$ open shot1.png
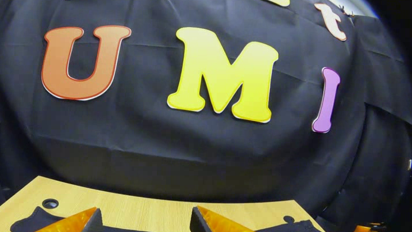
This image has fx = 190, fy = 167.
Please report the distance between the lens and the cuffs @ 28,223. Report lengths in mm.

205

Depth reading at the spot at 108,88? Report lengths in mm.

487

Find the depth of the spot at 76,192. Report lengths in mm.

431

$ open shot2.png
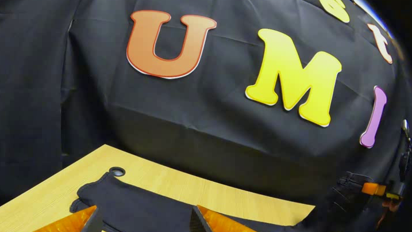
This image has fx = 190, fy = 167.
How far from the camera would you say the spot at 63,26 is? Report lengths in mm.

517

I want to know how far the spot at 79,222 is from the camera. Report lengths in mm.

82

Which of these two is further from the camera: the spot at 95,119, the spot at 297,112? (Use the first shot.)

spot at 297,112

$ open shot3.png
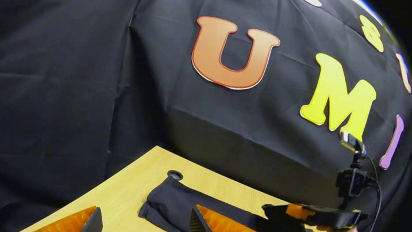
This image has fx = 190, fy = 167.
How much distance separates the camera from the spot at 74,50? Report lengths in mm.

496

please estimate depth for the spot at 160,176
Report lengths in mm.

502

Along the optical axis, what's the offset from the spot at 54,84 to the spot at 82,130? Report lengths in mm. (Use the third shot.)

139

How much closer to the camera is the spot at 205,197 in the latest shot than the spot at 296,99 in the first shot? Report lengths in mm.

173

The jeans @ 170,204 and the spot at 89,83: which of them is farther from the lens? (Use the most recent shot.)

spot at 89,83

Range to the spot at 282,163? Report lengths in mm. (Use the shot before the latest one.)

620

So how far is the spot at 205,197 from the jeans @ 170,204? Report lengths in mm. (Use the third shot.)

120

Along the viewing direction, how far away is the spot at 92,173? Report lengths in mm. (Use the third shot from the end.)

490

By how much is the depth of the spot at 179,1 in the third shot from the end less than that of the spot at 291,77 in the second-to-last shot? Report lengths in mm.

78

